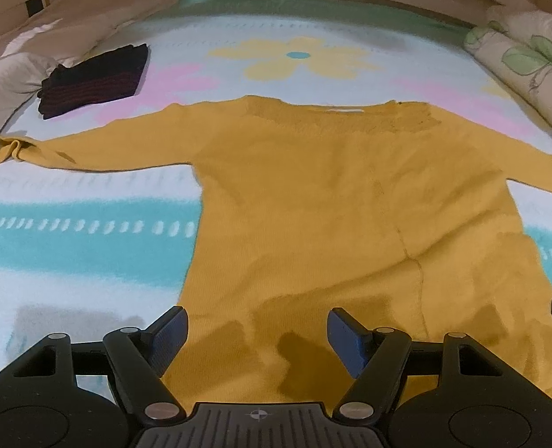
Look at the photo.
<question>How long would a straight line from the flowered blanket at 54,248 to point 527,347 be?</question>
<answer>0.444 metres</answer>
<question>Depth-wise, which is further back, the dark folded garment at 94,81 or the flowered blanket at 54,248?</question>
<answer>the dark folded garment</answer>
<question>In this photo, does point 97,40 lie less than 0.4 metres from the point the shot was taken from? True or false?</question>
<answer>false</answer>
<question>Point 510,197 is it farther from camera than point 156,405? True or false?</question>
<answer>true</answer>
